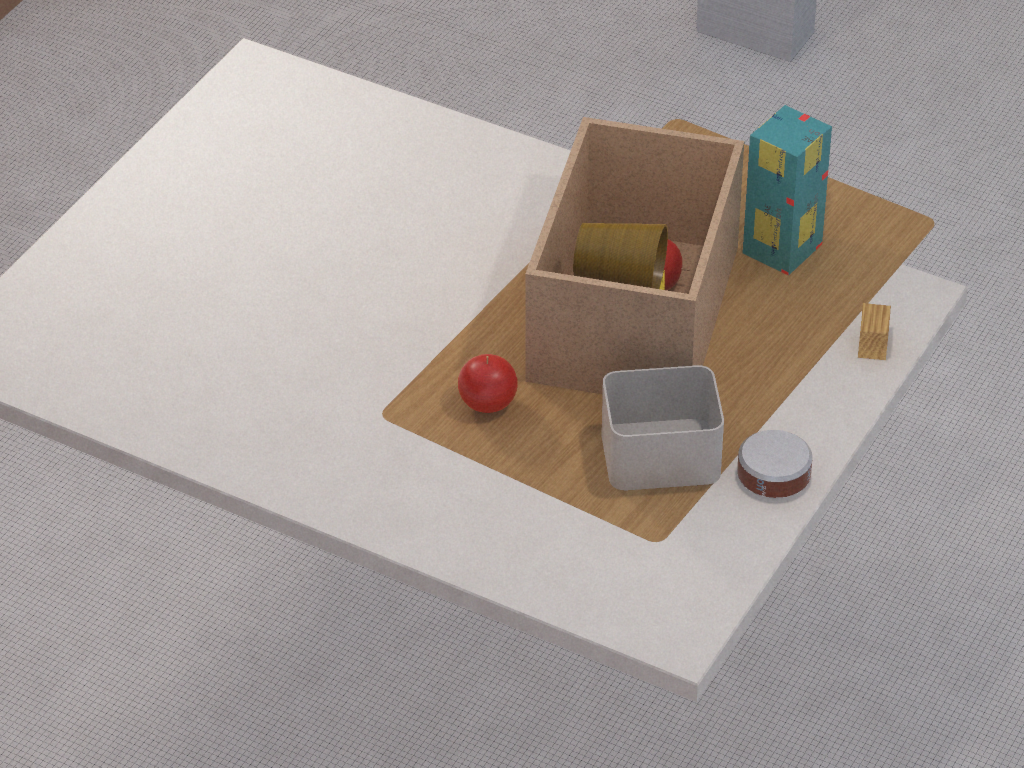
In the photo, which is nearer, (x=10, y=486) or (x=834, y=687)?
(x=834, y=687)

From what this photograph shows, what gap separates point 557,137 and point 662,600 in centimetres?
196.6

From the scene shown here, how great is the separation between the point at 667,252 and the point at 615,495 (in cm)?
36.2

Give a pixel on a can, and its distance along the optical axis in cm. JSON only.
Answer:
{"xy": [774, 464], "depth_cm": 361.0}

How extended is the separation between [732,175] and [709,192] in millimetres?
105

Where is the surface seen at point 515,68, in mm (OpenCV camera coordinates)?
(6, -548, 5494)

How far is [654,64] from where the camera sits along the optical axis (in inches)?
216.61

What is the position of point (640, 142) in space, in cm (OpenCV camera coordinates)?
(15.7, -29.4, 385.2)

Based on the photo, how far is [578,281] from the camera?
363.7 centimetres

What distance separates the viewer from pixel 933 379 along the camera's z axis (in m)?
4.91

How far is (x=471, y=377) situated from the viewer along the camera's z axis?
3.69 metres

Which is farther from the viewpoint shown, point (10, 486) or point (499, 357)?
point (10, 486)

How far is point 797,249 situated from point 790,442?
345 mm

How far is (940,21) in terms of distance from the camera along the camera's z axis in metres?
5.59

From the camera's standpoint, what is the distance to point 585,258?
3699 millimetres

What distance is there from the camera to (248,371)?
3777 millimetres

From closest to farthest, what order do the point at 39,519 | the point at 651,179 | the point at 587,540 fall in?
the point at 587,540 → the point at 651,179 → the point at 39,519

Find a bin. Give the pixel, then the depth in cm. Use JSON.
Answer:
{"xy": [662, 427], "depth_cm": 370.1}

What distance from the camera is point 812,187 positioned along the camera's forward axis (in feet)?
12.62
